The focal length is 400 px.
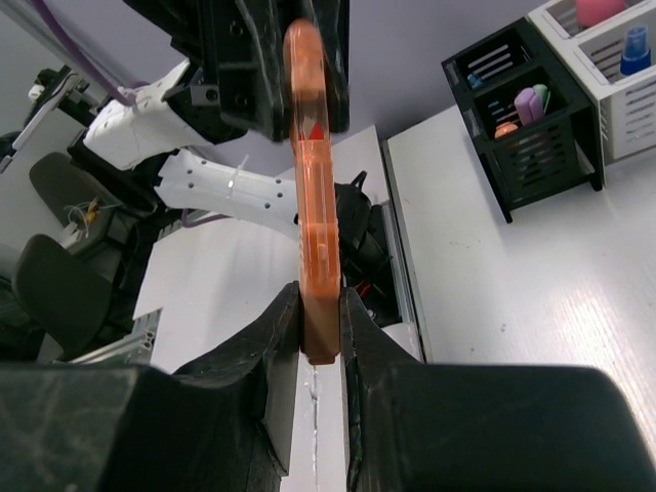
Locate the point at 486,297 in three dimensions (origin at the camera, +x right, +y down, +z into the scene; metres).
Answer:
(0.171, 0.062, 0.458)

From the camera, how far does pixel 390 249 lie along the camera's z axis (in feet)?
1.83

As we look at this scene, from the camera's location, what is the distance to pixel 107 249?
2580mm

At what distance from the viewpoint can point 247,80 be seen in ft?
0.59

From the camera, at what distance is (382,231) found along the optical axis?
58.4 cm

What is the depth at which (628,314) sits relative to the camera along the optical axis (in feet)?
1.23

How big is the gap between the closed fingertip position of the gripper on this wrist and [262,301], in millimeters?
525

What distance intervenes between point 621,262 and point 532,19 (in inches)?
11.62

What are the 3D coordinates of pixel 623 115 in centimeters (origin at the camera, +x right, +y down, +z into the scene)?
(27.7, -12.4, 38.5)

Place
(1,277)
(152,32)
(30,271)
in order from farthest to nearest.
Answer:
1. (1,277)
2. (30,271)
3. (152,32)

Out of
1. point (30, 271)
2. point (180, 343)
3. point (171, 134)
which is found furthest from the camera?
point (30, 271)

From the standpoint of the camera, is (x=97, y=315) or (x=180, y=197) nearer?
(x=180, y=197)

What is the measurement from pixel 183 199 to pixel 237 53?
0.35m

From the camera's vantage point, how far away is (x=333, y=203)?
0.408 feet

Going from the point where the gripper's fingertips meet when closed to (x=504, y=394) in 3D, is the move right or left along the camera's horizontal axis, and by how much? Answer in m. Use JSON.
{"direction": "right", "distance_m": 0.019}

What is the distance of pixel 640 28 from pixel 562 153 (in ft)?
0.40

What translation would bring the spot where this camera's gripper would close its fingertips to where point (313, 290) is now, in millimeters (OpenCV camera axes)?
(-2, -4, -23)

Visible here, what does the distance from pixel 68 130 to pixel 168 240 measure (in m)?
1.98

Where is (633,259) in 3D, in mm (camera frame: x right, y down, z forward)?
(297, 17, 397)

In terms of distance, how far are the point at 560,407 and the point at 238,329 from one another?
65.8 centimetres

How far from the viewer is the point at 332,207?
0.407 feet

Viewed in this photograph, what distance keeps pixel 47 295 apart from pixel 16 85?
1.26m

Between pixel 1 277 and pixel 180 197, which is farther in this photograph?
pixel 1 277

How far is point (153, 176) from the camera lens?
0.48 meters

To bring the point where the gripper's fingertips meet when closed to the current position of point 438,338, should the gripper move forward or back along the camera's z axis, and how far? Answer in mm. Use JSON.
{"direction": "forward", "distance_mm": 315}

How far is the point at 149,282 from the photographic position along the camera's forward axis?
884mm

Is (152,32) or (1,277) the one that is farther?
(1,277)
